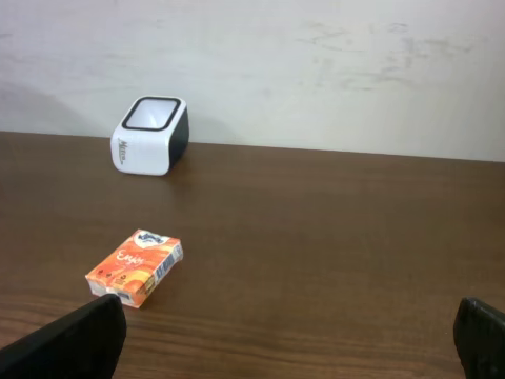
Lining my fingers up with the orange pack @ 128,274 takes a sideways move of 14.1 centimetres left.
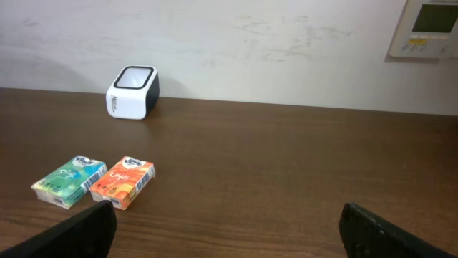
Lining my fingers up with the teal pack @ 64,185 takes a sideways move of 21.3 centimetres left.
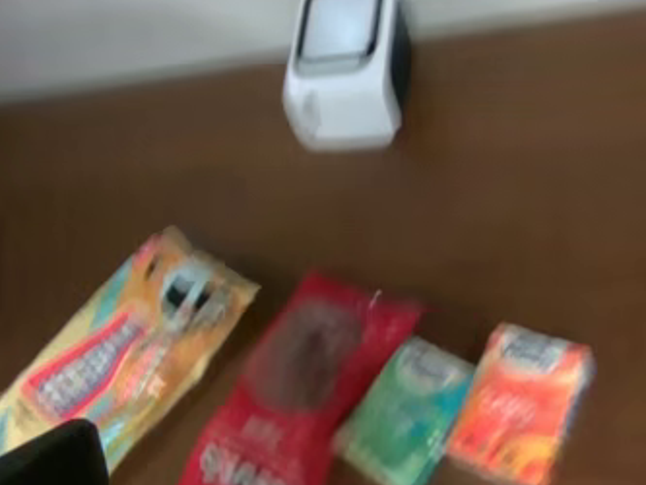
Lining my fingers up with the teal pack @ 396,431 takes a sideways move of 0.6 centimetres left.
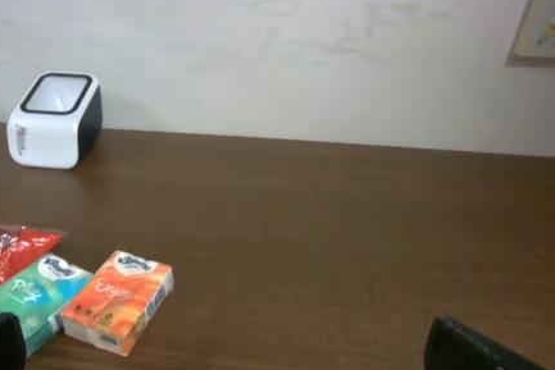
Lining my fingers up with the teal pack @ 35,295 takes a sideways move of 13.3 centimetres left.
